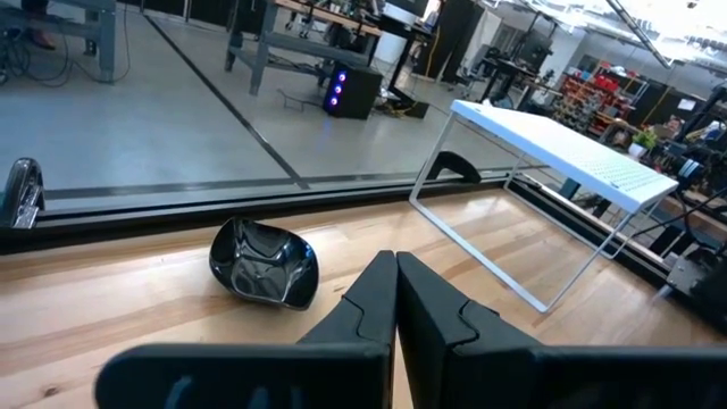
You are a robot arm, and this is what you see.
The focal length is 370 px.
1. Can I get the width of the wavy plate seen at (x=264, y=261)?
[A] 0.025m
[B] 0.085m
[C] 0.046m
B
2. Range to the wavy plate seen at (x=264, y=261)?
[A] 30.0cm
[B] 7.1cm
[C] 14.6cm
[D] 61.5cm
A
